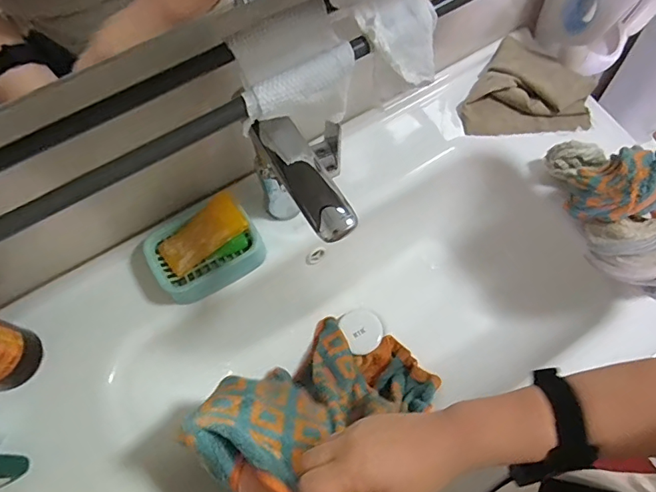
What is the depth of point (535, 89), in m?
0.660
